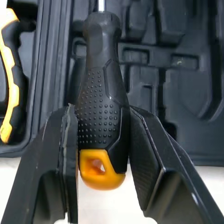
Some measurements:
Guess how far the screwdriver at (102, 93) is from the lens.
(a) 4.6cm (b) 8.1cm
b
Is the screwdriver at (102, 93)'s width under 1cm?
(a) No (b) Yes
a
